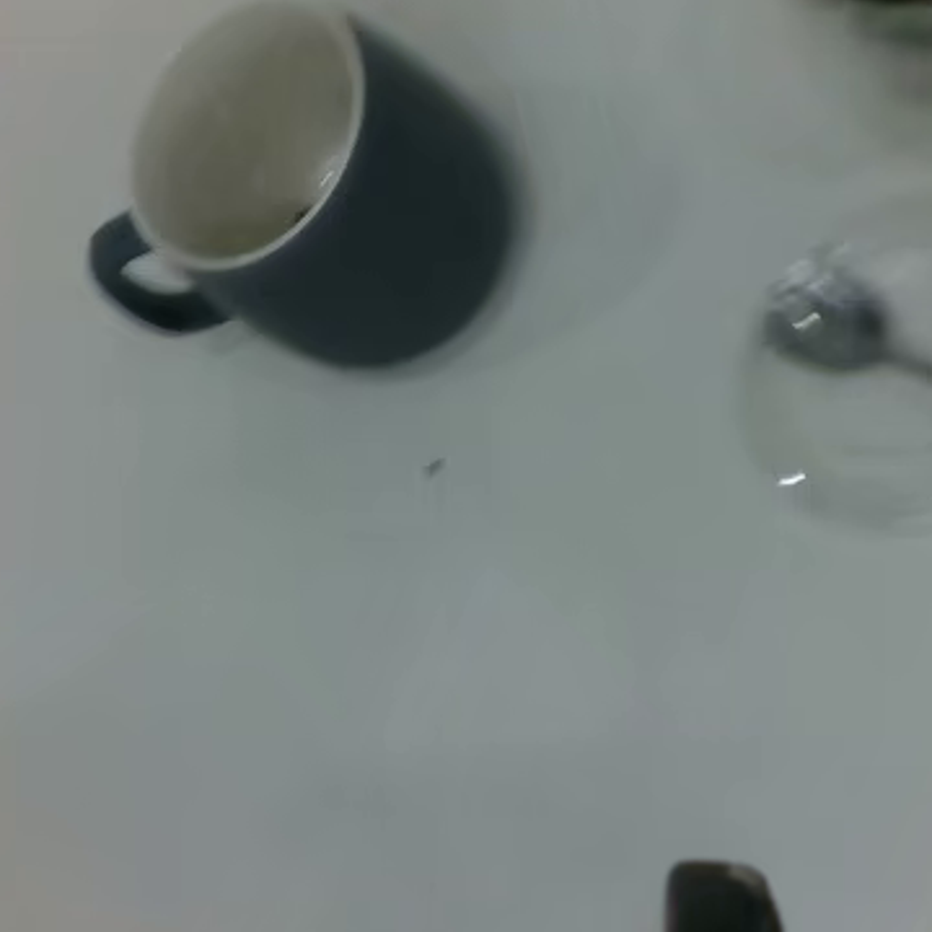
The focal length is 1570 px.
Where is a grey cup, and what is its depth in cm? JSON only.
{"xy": [332, 192], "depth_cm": 40.6}
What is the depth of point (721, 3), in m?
0.464
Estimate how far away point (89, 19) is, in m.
0.589
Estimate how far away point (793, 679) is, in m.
0.421
